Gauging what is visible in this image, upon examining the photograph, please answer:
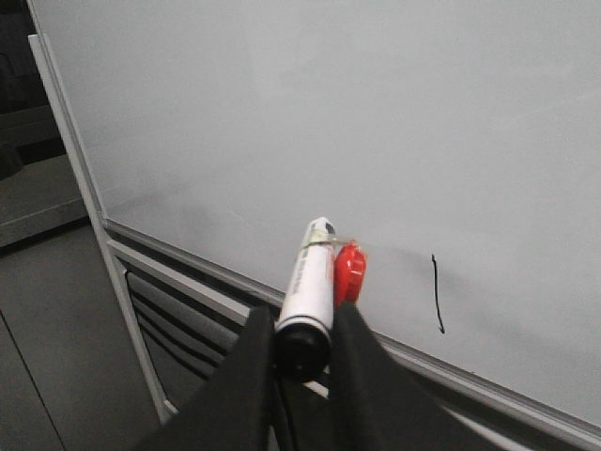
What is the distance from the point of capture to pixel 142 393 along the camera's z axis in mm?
1104

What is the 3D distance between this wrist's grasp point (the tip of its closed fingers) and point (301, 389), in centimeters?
44.2

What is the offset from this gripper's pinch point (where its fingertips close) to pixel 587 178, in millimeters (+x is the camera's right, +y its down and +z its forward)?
(142, -51, 116)

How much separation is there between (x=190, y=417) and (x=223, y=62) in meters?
0.382

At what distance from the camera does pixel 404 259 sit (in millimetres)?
336

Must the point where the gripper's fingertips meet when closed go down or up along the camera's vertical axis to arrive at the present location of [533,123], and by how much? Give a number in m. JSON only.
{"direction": "up", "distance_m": 0.080}

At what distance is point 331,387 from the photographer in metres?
0.107

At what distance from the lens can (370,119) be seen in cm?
31.4

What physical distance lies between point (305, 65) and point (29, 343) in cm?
86.4

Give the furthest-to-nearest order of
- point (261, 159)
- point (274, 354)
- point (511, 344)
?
point (261, 159) > point (511, 344) > point (274, 354)

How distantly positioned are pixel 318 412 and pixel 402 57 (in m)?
0.403

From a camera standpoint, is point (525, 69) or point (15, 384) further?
point (15, 384)

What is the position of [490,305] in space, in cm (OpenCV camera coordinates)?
(12.0, 5.8, 29.7)

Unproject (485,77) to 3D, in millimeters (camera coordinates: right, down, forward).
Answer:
(98, -75, 251)

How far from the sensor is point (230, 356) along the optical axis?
3.47 inches

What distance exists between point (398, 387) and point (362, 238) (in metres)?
0.283

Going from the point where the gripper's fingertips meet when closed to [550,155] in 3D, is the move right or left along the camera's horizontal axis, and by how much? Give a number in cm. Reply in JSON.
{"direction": "right", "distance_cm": 12.8}

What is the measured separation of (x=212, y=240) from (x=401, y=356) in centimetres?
26.2

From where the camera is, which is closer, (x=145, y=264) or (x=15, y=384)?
(x=145, y=264)

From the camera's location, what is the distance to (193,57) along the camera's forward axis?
44.1 cm

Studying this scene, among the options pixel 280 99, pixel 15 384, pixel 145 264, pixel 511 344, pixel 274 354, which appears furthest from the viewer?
pixel 15 384

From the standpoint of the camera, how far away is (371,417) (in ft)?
0.222

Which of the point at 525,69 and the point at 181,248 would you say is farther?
the point at 181,248

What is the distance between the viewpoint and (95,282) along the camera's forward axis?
0.970 m

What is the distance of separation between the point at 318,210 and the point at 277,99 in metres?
0.097

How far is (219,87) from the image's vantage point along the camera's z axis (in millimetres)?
425

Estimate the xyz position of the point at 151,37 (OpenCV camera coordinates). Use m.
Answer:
(-0.159, -0.186, 0.483)
